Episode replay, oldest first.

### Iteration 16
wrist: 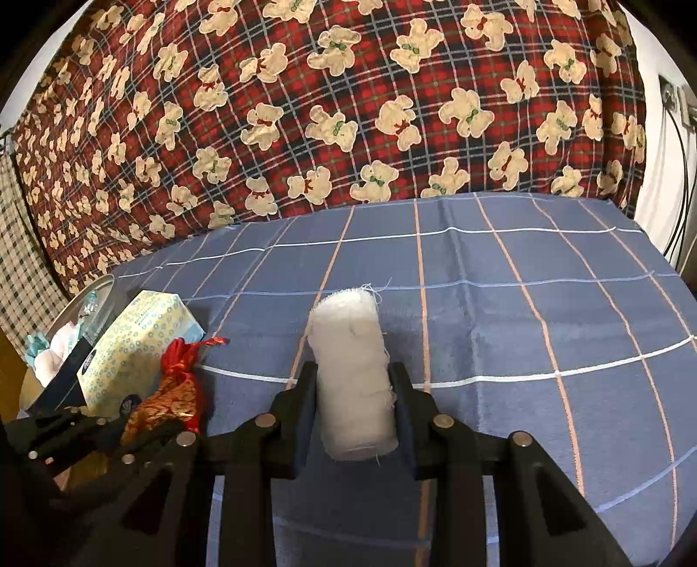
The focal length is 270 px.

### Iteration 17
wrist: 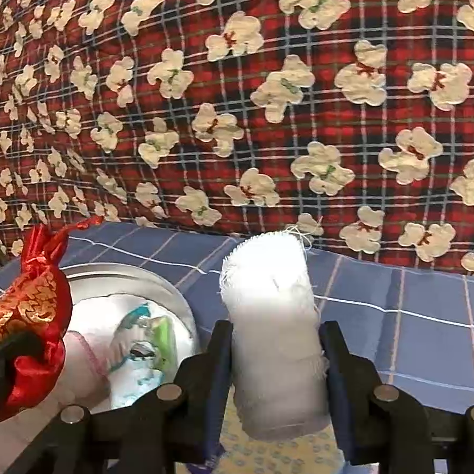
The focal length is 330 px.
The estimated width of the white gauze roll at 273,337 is three centimetres.
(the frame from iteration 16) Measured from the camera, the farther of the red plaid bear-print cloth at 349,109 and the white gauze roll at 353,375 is the red plaid bear-print cloth.
